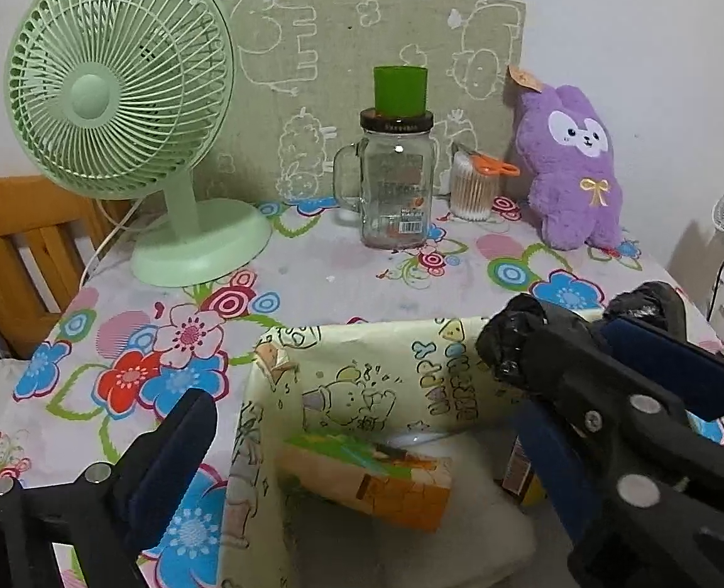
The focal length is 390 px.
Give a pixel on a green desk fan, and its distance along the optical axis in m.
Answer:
(122,97), 0.211 m

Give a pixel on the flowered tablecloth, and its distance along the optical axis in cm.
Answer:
(311, 279), 36.7 cm

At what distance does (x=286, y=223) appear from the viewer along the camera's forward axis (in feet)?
1.494

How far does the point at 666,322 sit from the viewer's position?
11.1 cm

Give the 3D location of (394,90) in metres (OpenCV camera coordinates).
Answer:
(0.030, -0.185, 0.316)

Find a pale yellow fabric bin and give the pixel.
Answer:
(361, 361)

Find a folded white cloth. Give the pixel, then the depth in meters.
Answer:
(462, 537), 0.149 meters

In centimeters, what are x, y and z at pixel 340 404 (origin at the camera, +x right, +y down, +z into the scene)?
(-1.1, 5.8, 19.7)

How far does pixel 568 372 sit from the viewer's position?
84mm

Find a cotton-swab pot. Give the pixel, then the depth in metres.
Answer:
[471, 188], 0.433 metres

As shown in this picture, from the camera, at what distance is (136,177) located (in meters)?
0.272

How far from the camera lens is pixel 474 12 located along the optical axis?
1.200 ft

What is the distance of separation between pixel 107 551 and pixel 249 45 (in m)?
0.488

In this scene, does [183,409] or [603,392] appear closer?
[603,392]

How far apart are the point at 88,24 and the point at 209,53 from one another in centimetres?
9.9

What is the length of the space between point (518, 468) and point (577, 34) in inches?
20.82

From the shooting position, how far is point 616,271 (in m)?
0.370

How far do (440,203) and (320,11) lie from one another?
0.953 ft

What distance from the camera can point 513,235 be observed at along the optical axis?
1.400ft

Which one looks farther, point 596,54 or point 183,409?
point 596,54

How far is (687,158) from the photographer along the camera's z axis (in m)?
0.480

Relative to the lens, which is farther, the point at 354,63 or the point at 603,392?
the point at 354,63

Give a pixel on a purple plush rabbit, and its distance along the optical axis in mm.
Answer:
(575, 166), 375 mm
